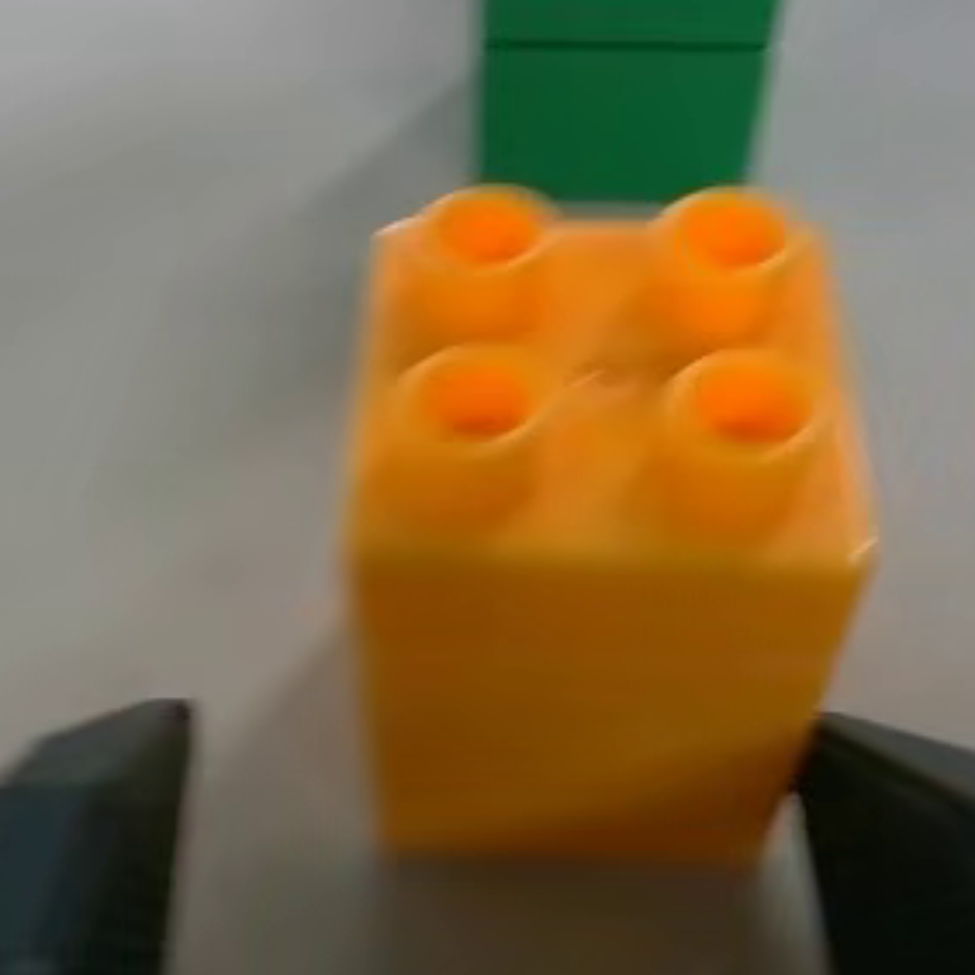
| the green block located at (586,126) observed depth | 14.5 centimetres |
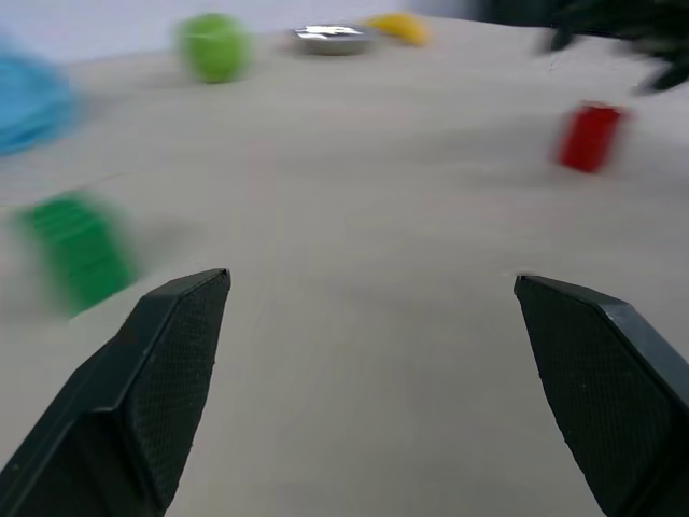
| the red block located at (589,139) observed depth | 29.2 centimetres |
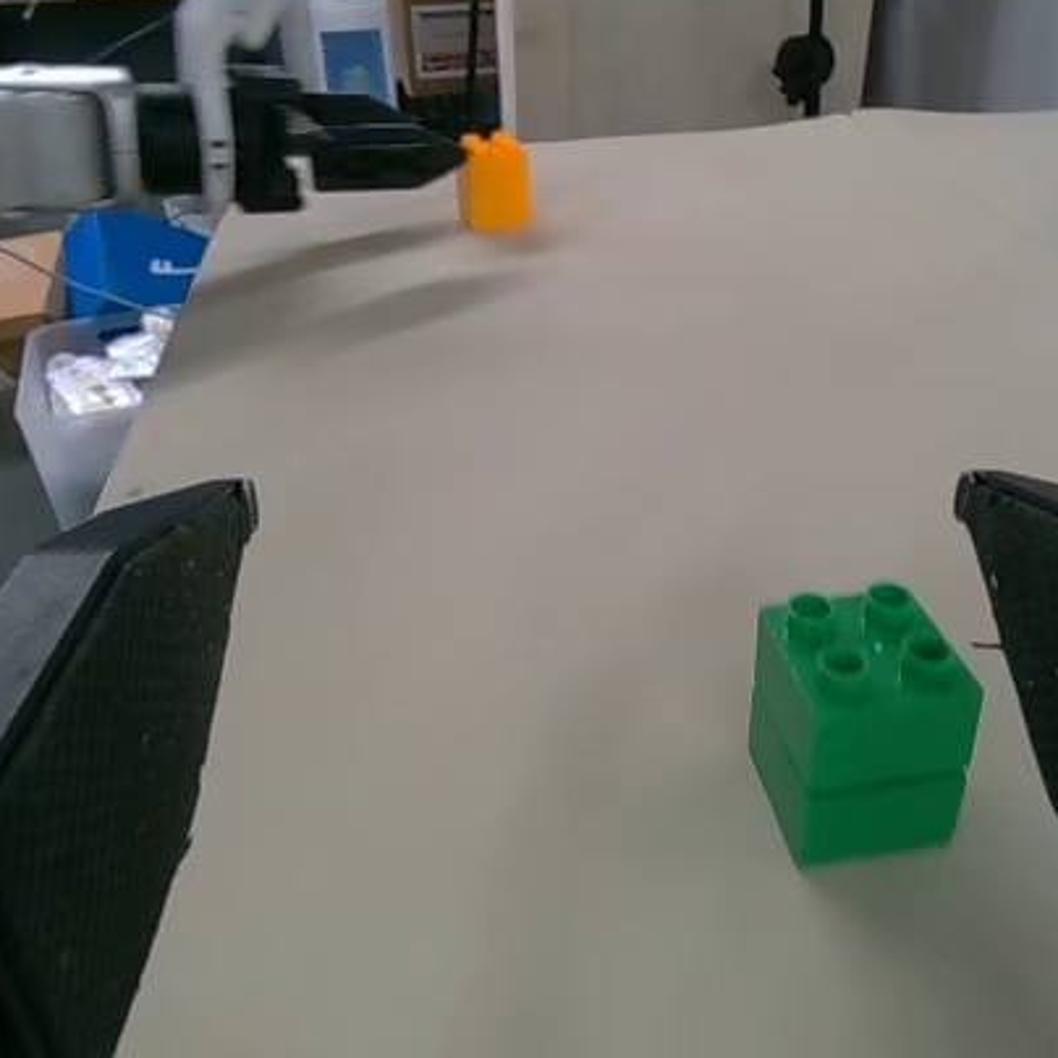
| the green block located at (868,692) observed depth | 18.3 centimetres |
